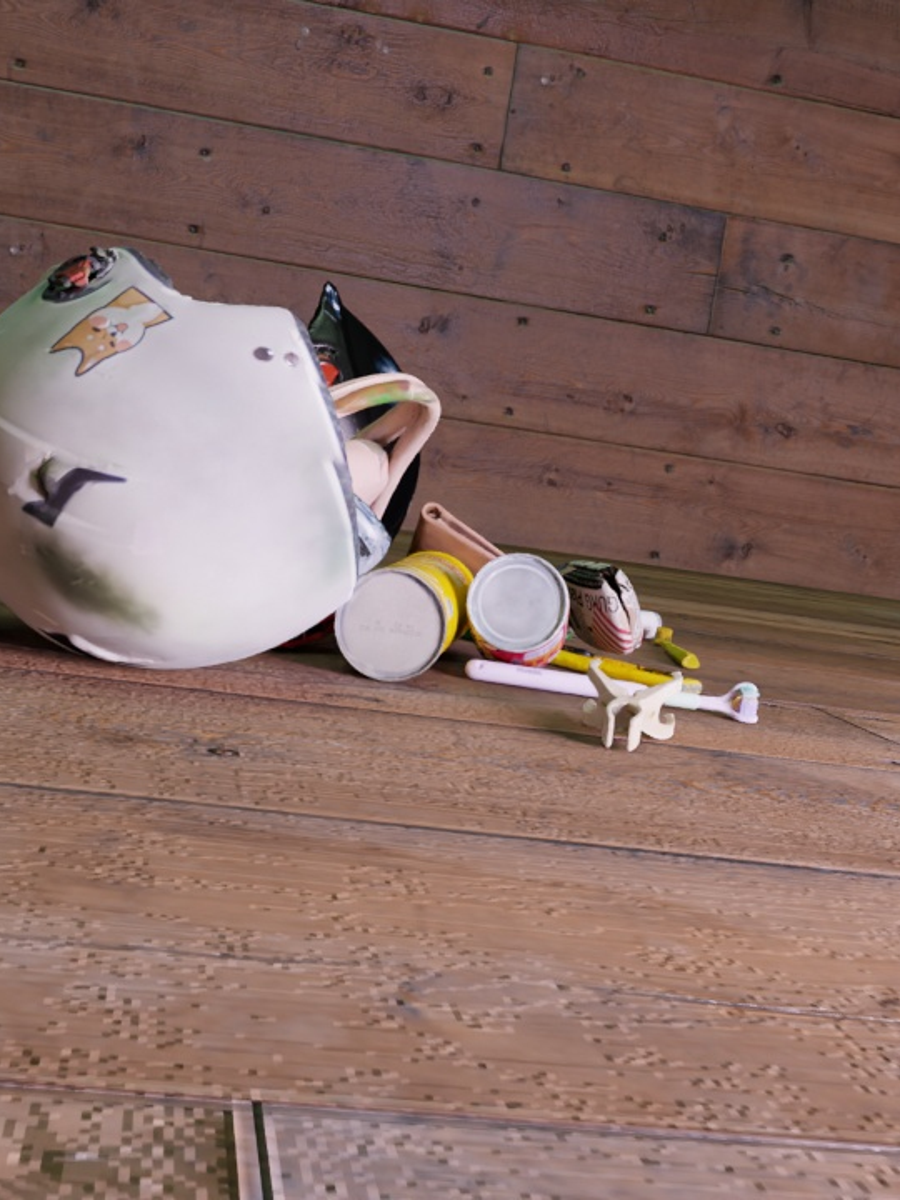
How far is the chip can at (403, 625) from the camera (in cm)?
102.0
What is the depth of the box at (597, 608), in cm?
115.5
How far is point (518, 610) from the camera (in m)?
0.984
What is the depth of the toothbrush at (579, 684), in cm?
98.5
